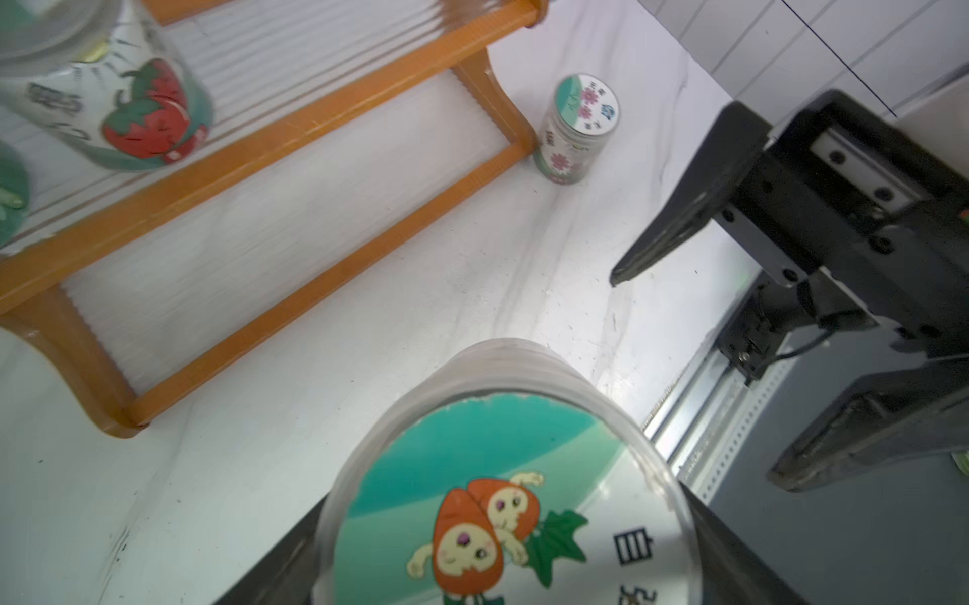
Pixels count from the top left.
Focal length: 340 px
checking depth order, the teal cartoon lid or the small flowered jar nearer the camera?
the teal cartoon lid
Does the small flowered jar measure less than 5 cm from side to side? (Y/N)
N
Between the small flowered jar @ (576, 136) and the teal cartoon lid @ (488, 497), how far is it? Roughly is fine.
37 cm
